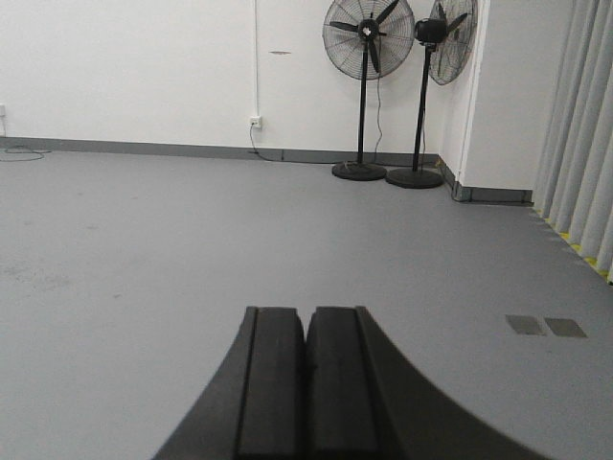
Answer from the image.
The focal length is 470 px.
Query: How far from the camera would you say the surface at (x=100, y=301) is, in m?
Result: around 1.8 meters
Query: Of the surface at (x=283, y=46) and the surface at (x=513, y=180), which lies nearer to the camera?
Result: the surface at (x=513, y=180)
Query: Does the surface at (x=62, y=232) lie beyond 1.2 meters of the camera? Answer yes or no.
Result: yes
